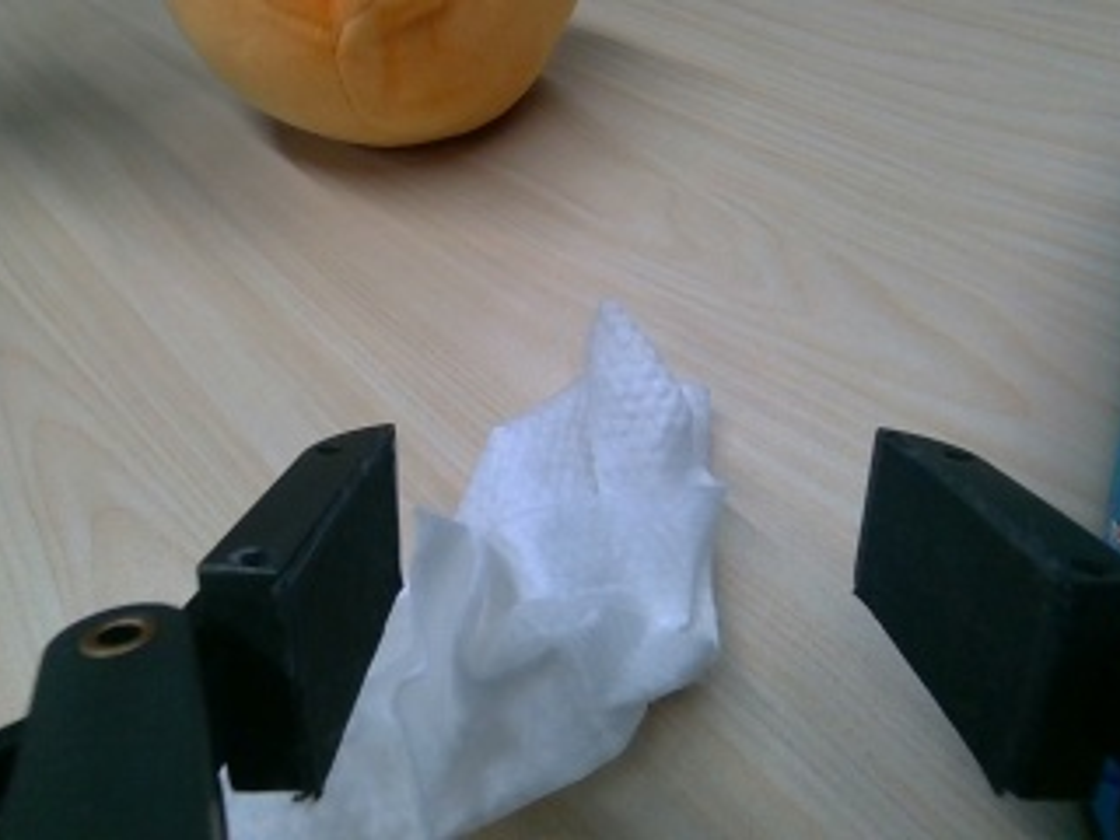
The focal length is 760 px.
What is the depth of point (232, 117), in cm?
30.6
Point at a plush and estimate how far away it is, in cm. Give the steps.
Position in the image: (372, 71)
Edges: (215, 73), (540, 73)
Size in pixels = 540 - 215 = 325 px
Real size ≈ 10.6 cm
Depth = focal length * real size / size in pixels = 760 * 10.6 / 325 = 24.8 cm
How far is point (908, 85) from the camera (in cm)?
26.4
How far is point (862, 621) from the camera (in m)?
0.145
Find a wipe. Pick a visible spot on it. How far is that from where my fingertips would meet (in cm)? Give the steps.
Where the fingertips would meet: pixel (615, 464), depth ≈ 11.2 cm
Wipe: pixel (554, 614), depth ≈ 12.9 cm
Ahead = object depth - fingertip depth = 12.9 - 11.2 = 1.7 cm
Right of the fingertips ≈ -0.9 cm
Down from the fingertips ≈ 2.6 cm
Total distance = sqrt(ahead^2 + right^2 + down^2) = sqrt(1.7^2 + (-0.9)^2 + 2.6^2) = 3.2 cm
